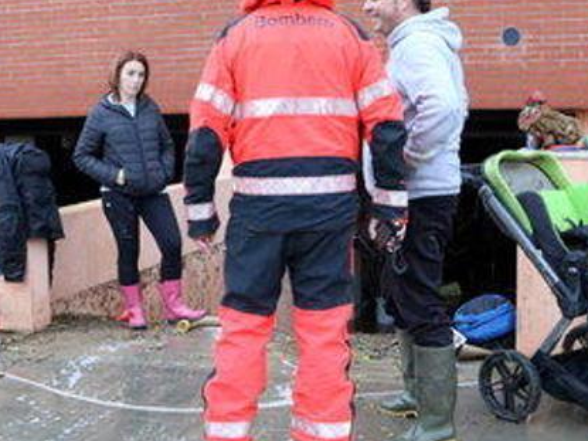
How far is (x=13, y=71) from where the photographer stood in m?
12.0

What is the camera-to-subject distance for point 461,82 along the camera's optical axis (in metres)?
5.01

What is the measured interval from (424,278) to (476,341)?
204 centimetres

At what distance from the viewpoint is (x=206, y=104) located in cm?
436

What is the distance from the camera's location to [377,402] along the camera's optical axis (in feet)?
18.7

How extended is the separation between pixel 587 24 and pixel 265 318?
6326 mm

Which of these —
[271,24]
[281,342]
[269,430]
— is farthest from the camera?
[281,342]

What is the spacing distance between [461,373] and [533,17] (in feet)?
15.3

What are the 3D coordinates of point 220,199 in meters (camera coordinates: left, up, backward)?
(0.62, 0.18, -9.67)

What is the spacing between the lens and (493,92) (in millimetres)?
10193

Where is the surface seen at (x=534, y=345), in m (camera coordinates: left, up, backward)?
(-1.37, -0.71, -6.63)

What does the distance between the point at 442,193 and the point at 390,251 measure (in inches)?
16.8

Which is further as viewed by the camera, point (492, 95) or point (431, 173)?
point (492, 95)

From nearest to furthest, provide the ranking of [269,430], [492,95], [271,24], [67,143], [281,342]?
[271,24]
[269,430]
[281,342]
[492,95]
[67,143]

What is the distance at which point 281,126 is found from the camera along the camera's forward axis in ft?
14.2

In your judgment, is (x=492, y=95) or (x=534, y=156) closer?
(x=534, y=156)

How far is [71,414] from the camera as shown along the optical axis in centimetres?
558

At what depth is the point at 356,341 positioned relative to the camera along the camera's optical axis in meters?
7.44

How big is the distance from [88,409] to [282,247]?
5.90 ft

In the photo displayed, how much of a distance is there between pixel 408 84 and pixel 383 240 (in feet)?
2.34

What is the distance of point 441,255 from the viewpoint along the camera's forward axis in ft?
16.2

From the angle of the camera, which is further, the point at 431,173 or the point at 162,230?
the point at 162,230

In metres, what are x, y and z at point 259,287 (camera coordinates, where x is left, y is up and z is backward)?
(0.13, -0.26, -4.39)
